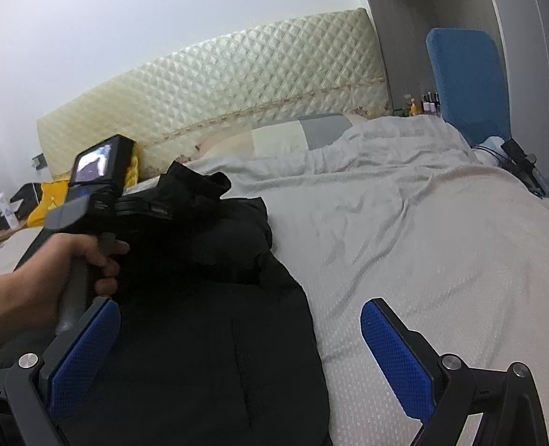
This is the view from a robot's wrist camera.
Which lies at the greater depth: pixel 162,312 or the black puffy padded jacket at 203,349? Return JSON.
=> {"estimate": "pixel 162,312"}
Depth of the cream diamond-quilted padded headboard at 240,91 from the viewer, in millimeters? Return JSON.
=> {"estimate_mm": 1133}
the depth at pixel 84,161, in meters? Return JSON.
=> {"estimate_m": 0.282}
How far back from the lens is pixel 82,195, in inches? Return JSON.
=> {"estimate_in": 9.9}
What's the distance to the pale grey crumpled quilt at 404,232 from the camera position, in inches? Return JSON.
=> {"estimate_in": 17.4}
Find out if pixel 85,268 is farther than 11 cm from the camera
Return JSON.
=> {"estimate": true}
